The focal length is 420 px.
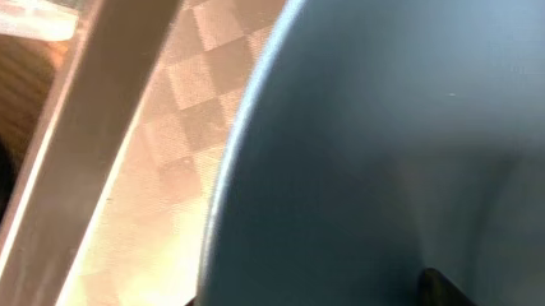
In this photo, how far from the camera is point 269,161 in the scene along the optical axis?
6.6 centimetres

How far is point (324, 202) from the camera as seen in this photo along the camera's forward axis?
2.86 inches

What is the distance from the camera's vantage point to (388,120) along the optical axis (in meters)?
0.074

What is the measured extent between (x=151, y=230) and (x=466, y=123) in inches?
3.57

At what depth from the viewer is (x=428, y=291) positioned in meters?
0.081

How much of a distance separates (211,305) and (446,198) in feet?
0.166

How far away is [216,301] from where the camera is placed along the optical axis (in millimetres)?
67

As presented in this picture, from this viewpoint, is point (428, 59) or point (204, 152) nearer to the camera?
point (428, 59)

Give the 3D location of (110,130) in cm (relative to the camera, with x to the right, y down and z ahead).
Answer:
(-4.6, -0.6, 12.5)

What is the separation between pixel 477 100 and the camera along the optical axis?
0.077 meters

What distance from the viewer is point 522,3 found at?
0.229ft

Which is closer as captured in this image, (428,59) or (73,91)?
(428,59)

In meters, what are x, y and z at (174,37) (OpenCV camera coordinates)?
(-0.026, -0.032, 0.117)

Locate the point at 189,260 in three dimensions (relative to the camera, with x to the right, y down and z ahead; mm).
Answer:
(-23, 31, 120)

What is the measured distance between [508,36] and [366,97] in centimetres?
3.0

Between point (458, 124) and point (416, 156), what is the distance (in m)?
0.011

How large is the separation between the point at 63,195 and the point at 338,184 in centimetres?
9.6

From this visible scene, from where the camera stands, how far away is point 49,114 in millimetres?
135

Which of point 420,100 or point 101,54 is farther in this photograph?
point 101,54

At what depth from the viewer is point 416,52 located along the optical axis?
7.0cm

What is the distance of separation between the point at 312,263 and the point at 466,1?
2.09 inches
